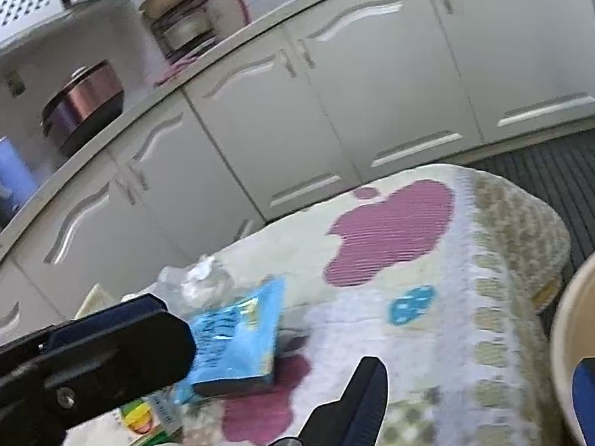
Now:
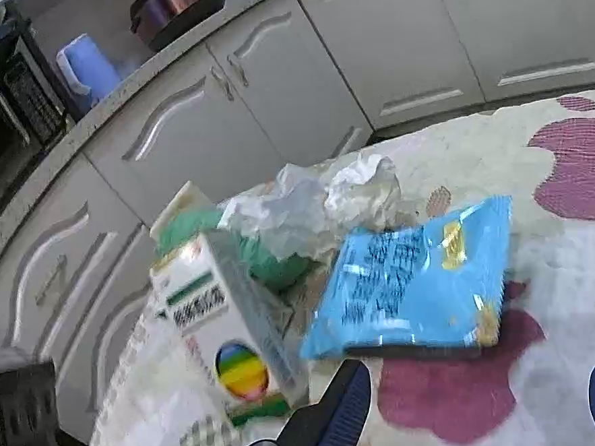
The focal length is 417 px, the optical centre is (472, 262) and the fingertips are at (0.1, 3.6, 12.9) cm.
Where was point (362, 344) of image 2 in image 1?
[198, 387]
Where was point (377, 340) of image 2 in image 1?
[202, 382]
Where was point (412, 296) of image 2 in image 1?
[228, 351]
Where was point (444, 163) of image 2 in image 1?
[272, 255]
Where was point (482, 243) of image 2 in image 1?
[268, 311]
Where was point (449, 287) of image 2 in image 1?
[248, 343]
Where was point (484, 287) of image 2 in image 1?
[265, 340]
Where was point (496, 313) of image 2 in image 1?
[271, 357]
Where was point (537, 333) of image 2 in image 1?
[308, 369]
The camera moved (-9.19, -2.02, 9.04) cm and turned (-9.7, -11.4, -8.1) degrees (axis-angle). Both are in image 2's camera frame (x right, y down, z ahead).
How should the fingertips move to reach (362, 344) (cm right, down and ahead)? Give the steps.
Match in image 1: (198, 387)
Lens distortion: too large to triangulate
Depth by eye ≈ 17.9 cm
Right of the camera ≈ -4.9 cm
Down from the camera ≈ 3.7 cm
Offset = (right, down, depth) − fingertips = (-4.9, 3.7, 17.9) − (0.1, 3.6, 12.9) = (-5.0, 0.1, 5.0) cm
Between the fingers? no
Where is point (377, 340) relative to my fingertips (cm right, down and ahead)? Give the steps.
Match in image 1: (202, 382)
Lens distortion: too large to triangulate
Depth by eye ≈ 17.6 cm
Right of the camera = (x − centre x) × depth ÷ focal length = (377 − 472) × 17.6 ÷ 417 = -4.0 cm
Down from the camera = (y − centre y) × depth ÷ focal length = (340 − 262) × 17.6 ÷ 417 = 3.3 cm
Offset = (right, down, depth) − fingertips = (-4.0, 3.3, 17.6) − (0.1, 3.6, 12.9) = (-4.1, -0.3, 4.7) cm
Between the fingers? no
